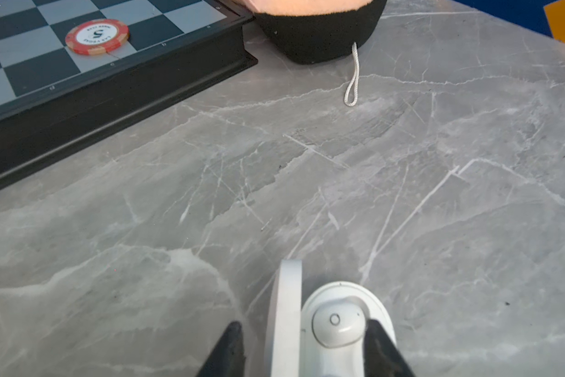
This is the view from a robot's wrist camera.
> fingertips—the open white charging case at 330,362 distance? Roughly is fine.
1 in
